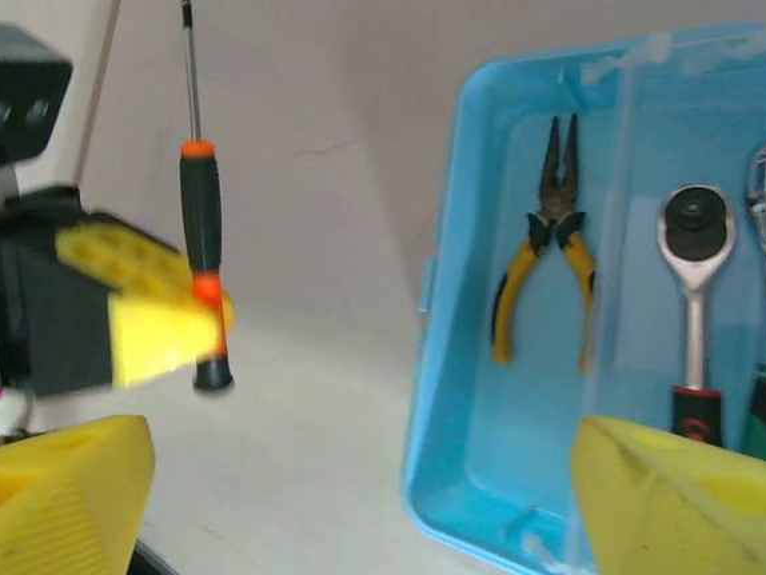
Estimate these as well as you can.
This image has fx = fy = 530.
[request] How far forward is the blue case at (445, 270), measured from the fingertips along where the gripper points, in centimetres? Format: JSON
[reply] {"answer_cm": 19.9}
